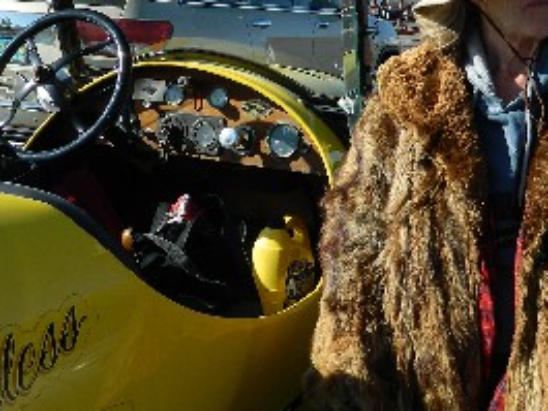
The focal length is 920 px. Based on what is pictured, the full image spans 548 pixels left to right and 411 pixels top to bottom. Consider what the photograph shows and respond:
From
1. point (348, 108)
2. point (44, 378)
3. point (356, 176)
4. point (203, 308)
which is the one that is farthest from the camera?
point (348, 108)

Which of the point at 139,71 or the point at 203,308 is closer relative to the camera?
the point at 203,308

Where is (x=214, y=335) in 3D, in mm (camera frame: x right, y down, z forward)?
(-137, 298, 2139)

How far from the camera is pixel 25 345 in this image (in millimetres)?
1581

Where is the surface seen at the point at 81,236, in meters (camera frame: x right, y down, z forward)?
(-0.36, 0.06, 1.74)

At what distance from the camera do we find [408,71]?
1900 millimetres

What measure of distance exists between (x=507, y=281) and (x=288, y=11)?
390cm

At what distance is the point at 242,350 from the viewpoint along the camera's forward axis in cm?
229

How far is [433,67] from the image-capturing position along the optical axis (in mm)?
1879

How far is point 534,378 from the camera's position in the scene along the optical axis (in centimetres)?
173

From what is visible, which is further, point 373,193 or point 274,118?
point 274,118

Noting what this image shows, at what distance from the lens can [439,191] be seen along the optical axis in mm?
1786

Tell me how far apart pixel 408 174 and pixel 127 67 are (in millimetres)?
1327

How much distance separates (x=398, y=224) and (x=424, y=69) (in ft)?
1.08

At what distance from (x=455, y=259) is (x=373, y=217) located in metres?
0.20

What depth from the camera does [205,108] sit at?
352cm

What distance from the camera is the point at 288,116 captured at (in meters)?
3.34

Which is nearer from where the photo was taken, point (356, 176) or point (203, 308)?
point (356, 176)

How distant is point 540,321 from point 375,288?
0.34 m

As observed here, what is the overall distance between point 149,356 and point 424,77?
799 millimetres

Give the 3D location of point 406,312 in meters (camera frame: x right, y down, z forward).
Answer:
(0.26, 0.21, 1.83)

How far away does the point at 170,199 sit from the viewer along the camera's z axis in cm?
352

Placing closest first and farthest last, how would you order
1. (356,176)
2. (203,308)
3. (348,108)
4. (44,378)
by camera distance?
(44,378) → (356,176) → (203,308) → (348,108)
